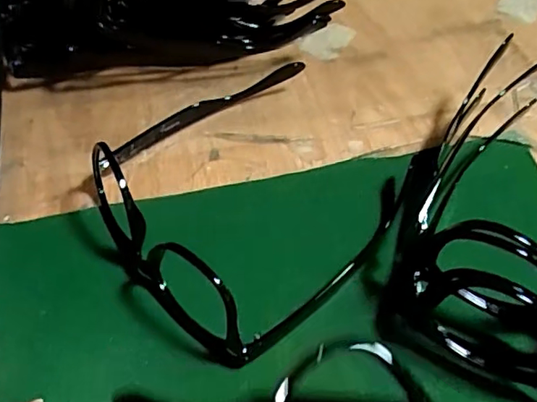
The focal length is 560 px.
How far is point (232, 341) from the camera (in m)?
0.291
